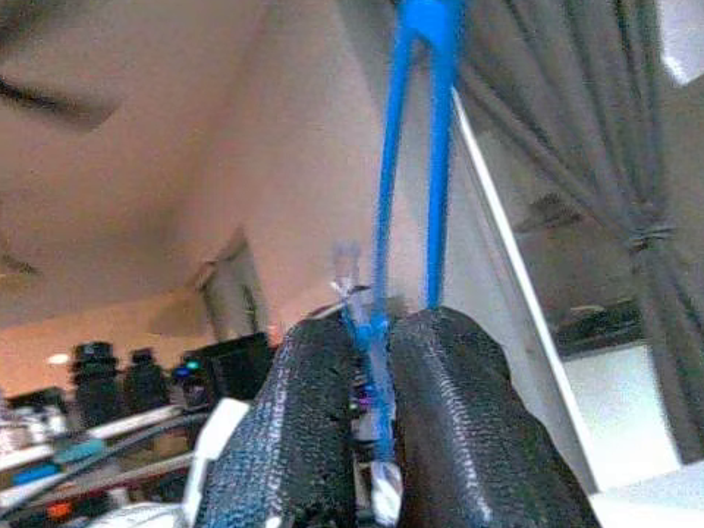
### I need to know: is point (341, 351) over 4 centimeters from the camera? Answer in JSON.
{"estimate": true}

